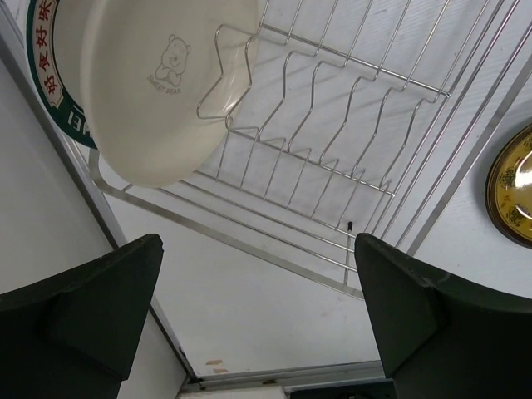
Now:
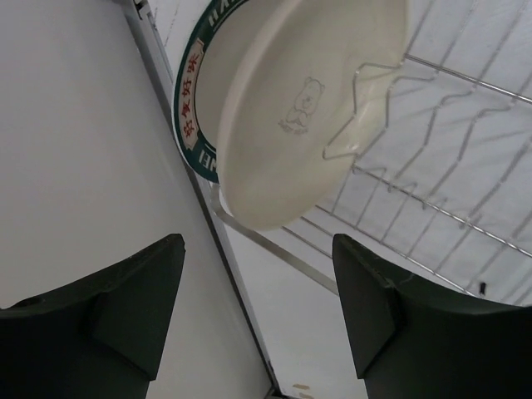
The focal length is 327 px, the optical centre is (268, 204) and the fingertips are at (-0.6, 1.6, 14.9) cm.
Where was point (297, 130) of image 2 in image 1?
[169, 90]
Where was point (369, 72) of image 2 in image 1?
[232, 39]
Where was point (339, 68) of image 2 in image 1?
[202, 31]
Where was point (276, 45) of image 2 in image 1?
out of view
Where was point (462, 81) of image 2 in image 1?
[308, 46]
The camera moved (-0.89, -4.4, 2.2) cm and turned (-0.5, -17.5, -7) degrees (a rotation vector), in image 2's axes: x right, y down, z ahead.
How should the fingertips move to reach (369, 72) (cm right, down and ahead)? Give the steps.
Match in image 1: (232, 39)
Lens distortion: small
Without the rotation = (232, 39) rotated by (0.5, 17.5, 7) degrees = (354, 35)
Shift in y = 35 - 72 = -37 px
Pixels from centre = 35 - 204 = -169 px
Depth = (focal length * move down - pixels from centre * move ahead) / shift = (327 * (-4.4) - (-169) * 2.2) / (-37) = (-1438.8 - (-371.8)) / (-37) = -1067 / (-37) = 28.8 cm
Right of the camera = (x - centre x) * depth / focal length = (369 - 268) * 28.8 / 327 = 8.9 cm
Down from the camera = (y - centre y) * depth / focal length = (72 - 204) * 28.8 / 327 = -11.6 cm
Offset = (right, down, depth) - fingertips = (8.9, -11.6, 28.8) - (-0.6, 1.6, 14.9) = (9.5, -13.2, 13.9) cm
Would closing now pinch that exact spot? no
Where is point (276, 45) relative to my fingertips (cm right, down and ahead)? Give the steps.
Match in image 1: out of view, so can't triangulate
Estimated depth ≈ 15.8 cm
Right of the camera = (x - centre x) * depth / focal length = (276 - 268) * 15.8 / 327 = 0.4 cm
Down from the camera = (y - centre y) * depth / focal length = (45 - 204) * 15.8 / 327 = -7.7 cm
Offset = (right, down, depth) - fingertips = (0.4, -7.7, 15.8) - (-0.6, 1.6, 14.9) = (1.0, -9.3, 0.9) cm
Would closing now pinch that exact spot? no
